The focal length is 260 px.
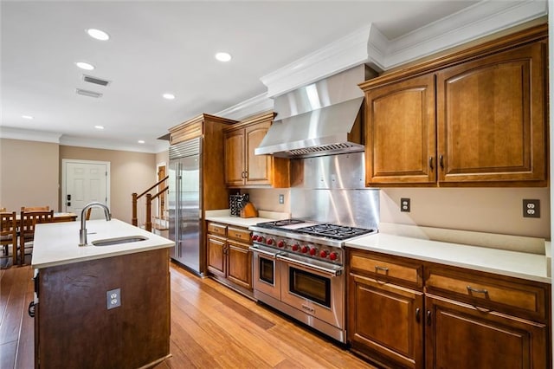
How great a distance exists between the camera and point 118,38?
2291 mm

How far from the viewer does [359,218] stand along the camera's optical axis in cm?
268

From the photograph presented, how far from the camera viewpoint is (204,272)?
3.82 meters

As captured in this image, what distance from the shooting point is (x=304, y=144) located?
98.0 inches

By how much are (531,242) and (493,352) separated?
803mm

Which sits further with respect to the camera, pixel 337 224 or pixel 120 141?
pixel 120 141

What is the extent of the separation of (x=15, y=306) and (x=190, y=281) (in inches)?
74.0

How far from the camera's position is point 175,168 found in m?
4.32

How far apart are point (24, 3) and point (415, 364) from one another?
369 cm

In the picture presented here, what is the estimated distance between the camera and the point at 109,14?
77.6 inches

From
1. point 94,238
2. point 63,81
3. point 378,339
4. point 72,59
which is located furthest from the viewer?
point 63,81

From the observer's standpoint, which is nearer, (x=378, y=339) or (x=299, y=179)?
(x=378, y=339)

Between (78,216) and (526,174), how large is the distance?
8.66 metres

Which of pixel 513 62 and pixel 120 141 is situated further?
pixel 120 141

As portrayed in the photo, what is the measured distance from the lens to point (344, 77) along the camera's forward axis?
250cm

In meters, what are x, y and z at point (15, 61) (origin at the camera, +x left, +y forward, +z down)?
(2.71, 2.69, -1.27)

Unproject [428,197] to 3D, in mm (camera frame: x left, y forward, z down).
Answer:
(-1297, 2227, 108)

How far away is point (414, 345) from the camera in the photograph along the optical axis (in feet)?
5.67

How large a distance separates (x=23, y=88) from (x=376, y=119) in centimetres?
442

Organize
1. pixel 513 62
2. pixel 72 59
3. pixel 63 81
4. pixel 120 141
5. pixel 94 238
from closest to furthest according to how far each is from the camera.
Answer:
pixel 513 62 → pixel 94 238 → pixel 72 59 → pixel 63 81 → pixel 120 141

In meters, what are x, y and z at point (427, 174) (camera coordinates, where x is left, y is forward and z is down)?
(-1.11, 1.92, -0.07)

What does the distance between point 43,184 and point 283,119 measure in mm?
6441

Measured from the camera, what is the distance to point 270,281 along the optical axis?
2.77 meters
